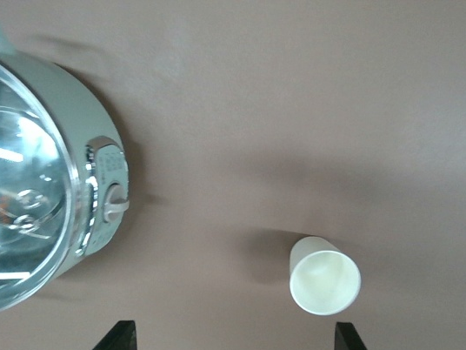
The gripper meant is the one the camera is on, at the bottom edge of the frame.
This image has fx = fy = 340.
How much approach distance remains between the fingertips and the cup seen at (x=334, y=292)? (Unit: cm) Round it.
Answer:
21 cm from the fingertips.
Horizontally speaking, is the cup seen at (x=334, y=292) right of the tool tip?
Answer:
Yes
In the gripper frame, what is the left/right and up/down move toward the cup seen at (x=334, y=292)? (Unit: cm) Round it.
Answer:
Go 10 cm right and 5 cm down.
